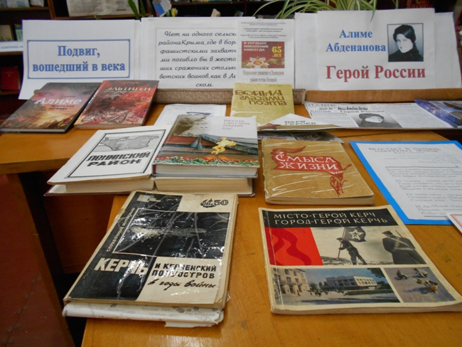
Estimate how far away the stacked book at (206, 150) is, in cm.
59.4
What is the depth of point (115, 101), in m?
0.824
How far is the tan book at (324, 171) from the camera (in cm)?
56.4
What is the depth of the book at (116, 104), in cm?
82.9
